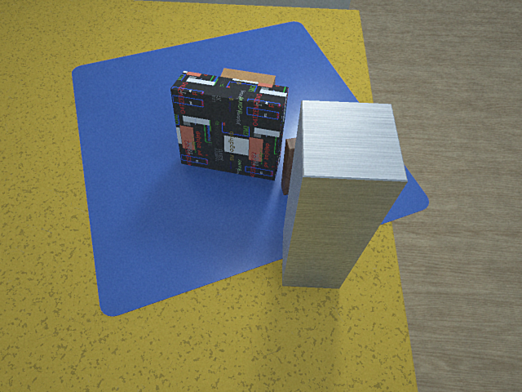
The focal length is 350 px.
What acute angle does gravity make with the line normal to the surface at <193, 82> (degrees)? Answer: 12
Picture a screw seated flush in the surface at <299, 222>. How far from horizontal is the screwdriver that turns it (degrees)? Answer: 0
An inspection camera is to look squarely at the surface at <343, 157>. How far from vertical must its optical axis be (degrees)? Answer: 0
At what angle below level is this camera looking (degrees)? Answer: 58
